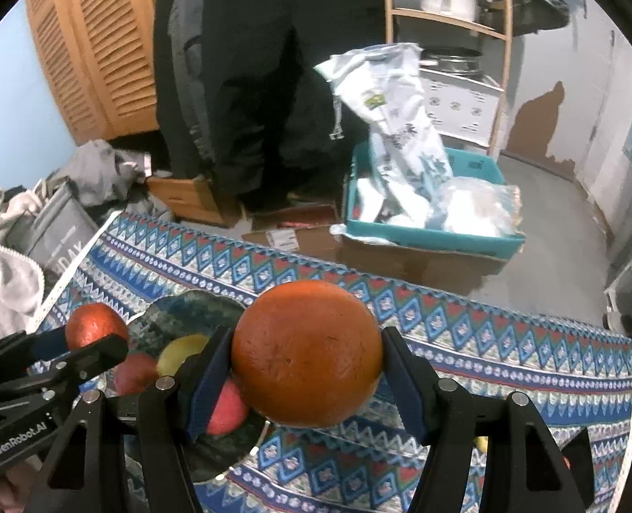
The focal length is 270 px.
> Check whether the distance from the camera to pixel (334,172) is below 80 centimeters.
Yes.
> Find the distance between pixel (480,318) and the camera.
29.2 centimeters or so.
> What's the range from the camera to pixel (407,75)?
41.5 centimeters from the camera.
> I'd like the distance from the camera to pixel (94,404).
Roughly 5.1 centimeters from the viewpoint.
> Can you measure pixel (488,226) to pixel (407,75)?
I'd say 32.7 centimeters.
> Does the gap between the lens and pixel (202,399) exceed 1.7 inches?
Yes.
